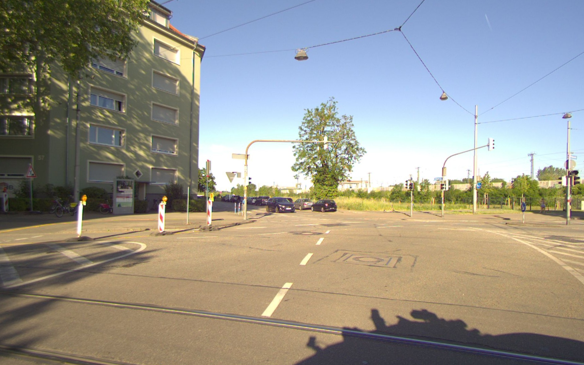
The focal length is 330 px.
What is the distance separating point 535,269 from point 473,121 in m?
31.5

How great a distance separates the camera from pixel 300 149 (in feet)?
166

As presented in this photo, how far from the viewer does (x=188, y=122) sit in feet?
113

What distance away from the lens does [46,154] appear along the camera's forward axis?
77.3 feet

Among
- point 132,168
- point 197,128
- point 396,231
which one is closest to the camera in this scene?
point 396,231

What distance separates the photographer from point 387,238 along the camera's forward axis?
10.6 m

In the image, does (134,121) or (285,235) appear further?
(134,121)

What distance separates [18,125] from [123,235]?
917 inches

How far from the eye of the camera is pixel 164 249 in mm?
8328

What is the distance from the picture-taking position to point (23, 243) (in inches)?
359

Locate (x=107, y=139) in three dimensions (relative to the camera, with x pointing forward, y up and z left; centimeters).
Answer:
(2766, 344, 1543)

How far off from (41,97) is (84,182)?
251 inches

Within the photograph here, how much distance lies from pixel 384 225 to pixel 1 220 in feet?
56.3

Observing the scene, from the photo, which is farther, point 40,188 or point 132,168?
point 132,168

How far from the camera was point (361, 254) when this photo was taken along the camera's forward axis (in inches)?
322

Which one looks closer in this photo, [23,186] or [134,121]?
[23,186]

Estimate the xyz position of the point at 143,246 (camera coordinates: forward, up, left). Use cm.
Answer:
(871, -164, 394)

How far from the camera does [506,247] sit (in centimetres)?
929

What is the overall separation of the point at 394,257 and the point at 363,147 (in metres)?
46.6

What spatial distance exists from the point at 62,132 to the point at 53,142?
0.97 metres

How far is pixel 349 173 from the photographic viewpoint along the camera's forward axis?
5505 cm

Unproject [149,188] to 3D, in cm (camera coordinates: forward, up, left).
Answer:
(3052, -51, 1321)

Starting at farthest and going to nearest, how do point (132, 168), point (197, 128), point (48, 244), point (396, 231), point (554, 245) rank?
point (197, 128) > point (132, 168) > point (396, 231) > point (554, 245) > point (48, 244)
